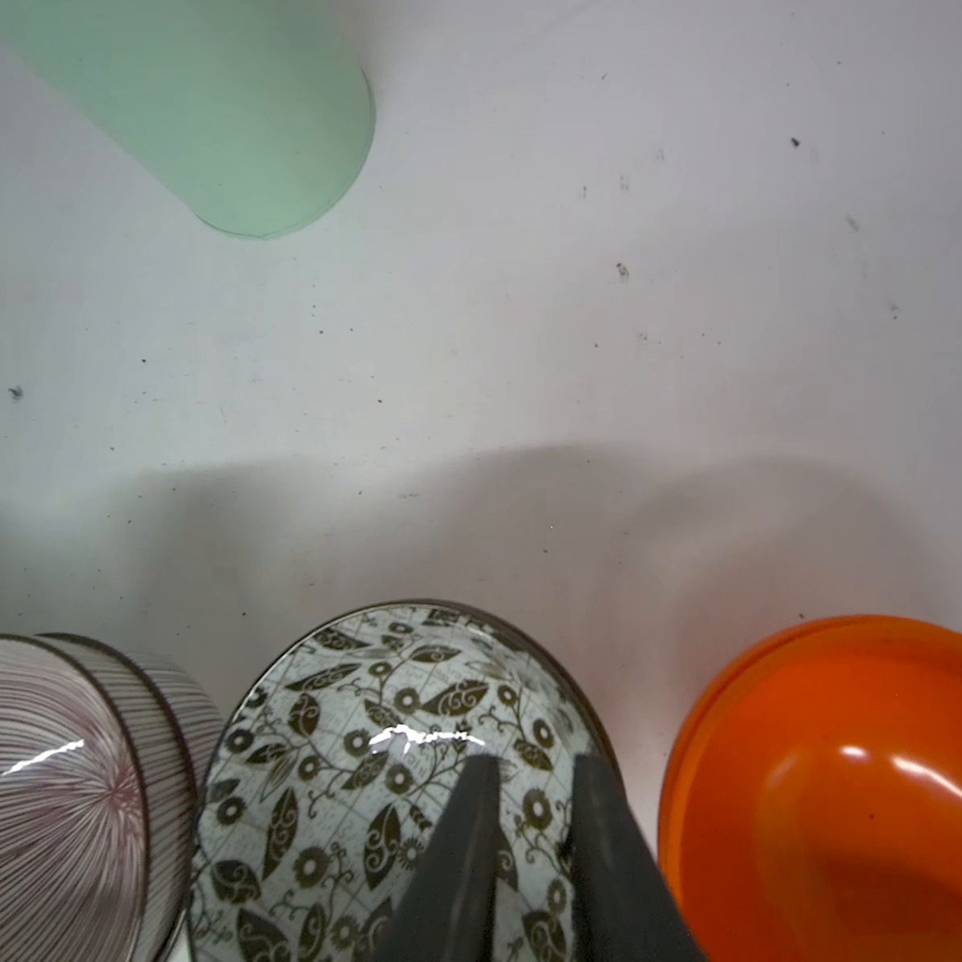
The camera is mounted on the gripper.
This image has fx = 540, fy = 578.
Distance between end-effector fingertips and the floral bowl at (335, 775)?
4.3 inches

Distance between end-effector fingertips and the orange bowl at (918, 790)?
5.4 inches

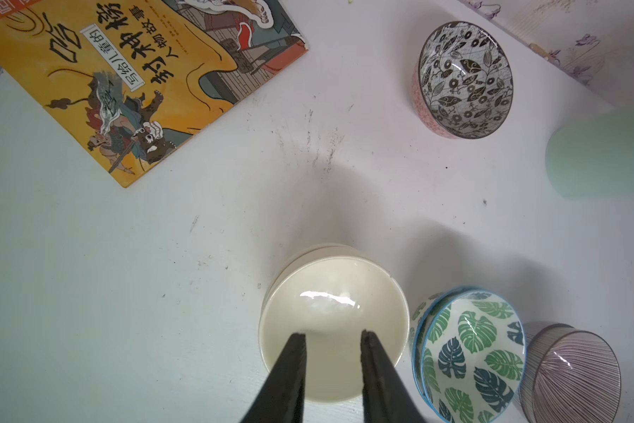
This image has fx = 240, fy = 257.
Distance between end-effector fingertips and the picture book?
10.6 inches

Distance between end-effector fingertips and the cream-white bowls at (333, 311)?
5.3 inches

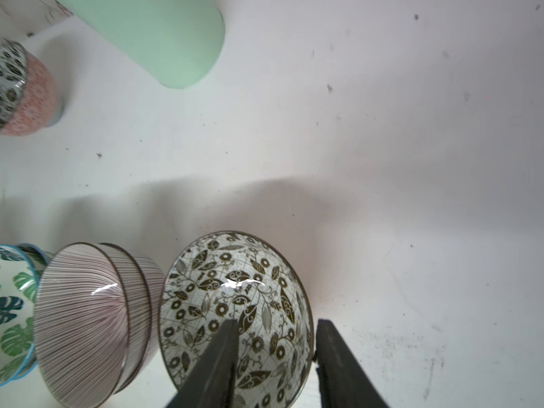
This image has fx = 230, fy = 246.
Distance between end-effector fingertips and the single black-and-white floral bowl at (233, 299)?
4.0 inches

